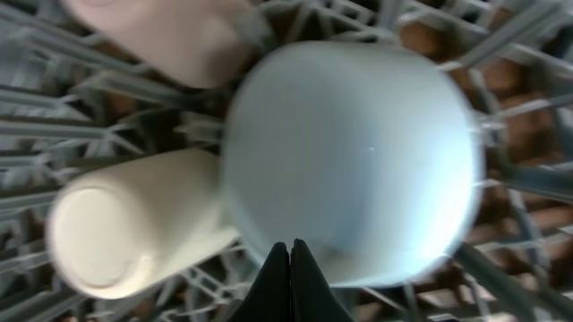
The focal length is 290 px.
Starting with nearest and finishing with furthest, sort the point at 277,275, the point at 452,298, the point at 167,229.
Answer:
1. the point at 277,275
2. the point at 167,229
3. the point at 452,298

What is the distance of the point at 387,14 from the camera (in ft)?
0.53

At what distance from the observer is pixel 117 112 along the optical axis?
234 millimetres

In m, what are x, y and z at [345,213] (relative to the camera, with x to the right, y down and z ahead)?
(0.023, 0.020, 0.107)

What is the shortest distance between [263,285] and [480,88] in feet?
0.57

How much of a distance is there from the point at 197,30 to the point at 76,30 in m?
0.16

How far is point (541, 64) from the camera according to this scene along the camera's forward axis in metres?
0.17

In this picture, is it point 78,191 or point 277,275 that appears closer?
point 277,275

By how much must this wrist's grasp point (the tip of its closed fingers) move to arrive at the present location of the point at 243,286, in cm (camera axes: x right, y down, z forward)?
(-2.9, 5.7, 11.4)

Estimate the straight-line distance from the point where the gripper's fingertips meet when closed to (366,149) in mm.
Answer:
50

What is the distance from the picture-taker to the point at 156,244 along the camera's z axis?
0.12 m

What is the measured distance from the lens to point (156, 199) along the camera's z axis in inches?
5.05

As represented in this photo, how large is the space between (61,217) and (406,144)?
0.482ft

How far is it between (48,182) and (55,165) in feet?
0.05

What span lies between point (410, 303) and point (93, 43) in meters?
0.30

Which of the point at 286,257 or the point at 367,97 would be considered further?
the point at 367,97

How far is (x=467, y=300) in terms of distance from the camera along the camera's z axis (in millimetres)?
188

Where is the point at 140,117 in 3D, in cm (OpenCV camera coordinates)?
(-10.6, -3.1, 21.3)

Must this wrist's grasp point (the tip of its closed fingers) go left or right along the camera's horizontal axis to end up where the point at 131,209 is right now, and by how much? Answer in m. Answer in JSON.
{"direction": "left", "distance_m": 0.062}

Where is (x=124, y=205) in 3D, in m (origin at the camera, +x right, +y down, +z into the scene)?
(-0.065, 0.019, 0.118)

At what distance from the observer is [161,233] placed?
12.3cm

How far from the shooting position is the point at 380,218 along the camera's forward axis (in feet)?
0.35

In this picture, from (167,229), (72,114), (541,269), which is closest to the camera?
(167,229)

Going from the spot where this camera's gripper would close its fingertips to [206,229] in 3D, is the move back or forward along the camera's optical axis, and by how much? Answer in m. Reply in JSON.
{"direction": "forward", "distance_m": 0.057}

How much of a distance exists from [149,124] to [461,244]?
0.22 meters

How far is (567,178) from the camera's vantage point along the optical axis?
122 millimetres
